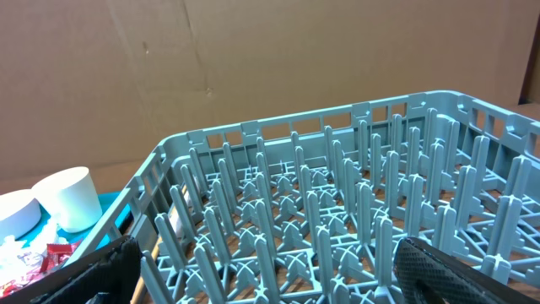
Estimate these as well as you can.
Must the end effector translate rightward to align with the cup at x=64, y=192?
nope
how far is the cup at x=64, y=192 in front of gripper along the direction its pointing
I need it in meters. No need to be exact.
~0.25 m
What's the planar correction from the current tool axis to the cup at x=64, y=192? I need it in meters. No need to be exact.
left: 0.29 m, down: 0.14 m
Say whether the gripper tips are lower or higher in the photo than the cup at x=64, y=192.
lower
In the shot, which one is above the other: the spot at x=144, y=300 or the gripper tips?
the gripper tips
